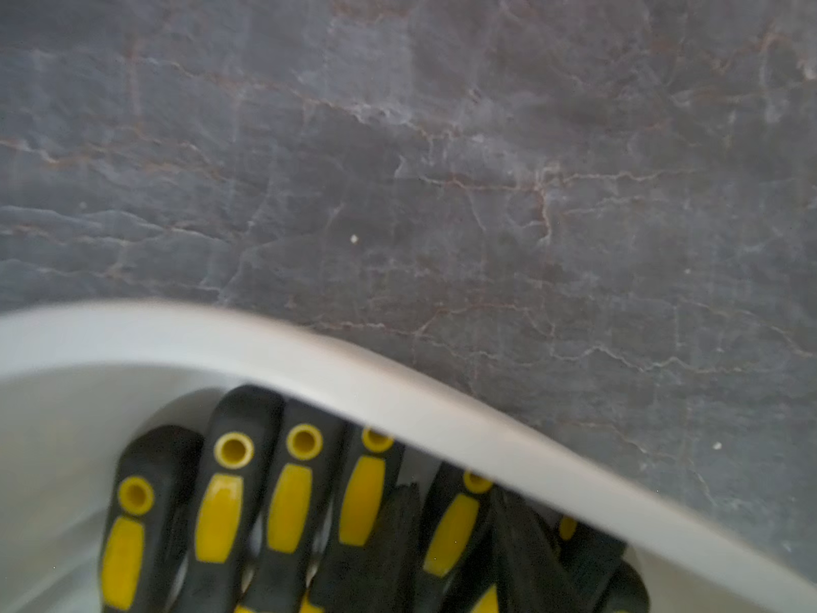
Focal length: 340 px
If I wanted my jaws lined up with the black-and-yellow-handled steel file at <143, 552>, how far would I slide sideways (millimetres)? Answer: 73 millimetres to the left
